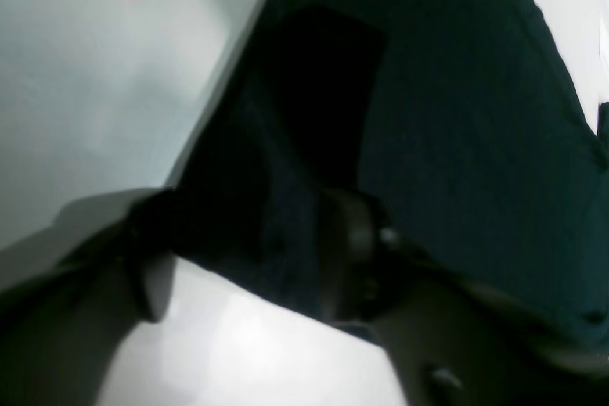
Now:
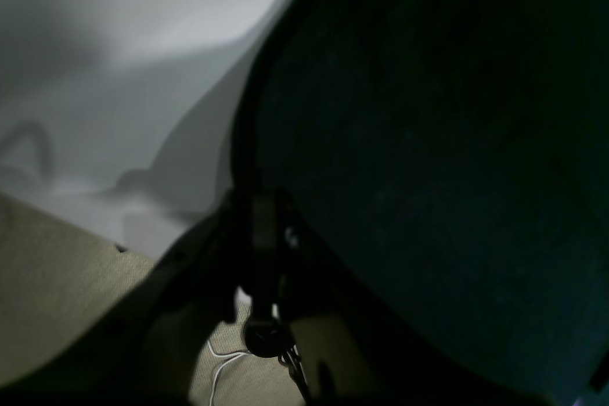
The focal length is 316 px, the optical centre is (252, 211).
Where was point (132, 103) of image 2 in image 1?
out of view
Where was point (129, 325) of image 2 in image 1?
on the gripper
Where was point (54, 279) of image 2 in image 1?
out of view
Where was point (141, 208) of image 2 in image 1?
out of view
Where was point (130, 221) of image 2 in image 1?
out of view
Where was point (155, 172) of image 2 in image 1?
out of view
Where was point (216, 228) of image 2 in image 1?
on the gripper
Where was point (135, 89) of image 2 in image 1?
out of view
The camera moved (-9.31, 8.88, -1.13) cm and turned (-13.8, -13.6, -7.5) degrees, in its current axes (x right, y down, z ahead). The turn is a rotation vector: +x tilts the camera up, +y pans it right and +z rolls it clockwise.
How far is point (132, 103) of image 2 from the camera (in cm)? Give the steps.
Same point in image 1: out of view, so can't triangulate
Depth by eye ≈ 12.0 cm
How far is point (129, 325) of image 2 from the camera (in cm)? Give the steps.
Same point in image 1: it moves with the camera, so can't triangulate
Depth by eye ≈ 6.2 cm
